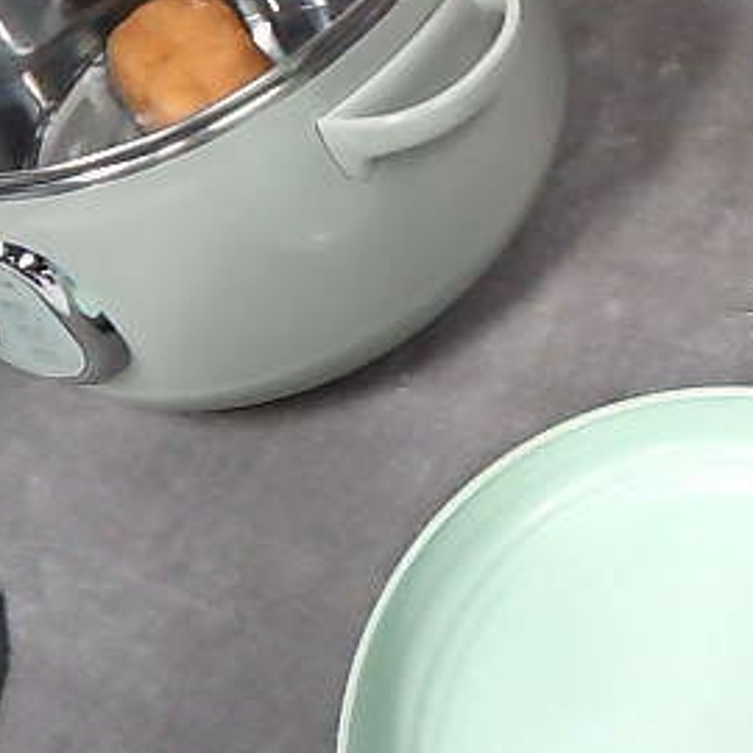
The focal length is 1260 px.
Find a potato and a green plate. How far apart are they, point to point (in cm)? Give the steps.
Potato: pixel (188, 51), depth ≈ 44.2 cm
Green plate: pixel (740, 698), depth ≈ 33.6 cm
Offset across the image ≈ 25.5 cm
Depth offset = 44.2 - 33.6 = 10.6 cm
Distance = √(offset across the image² + depth offset²) = √(25.5² + 10.6²) = 27.6 cm
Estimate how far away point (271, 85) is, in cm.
35.0
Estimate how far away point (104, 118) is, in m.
0.518
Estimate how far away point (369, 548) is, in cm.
41.0
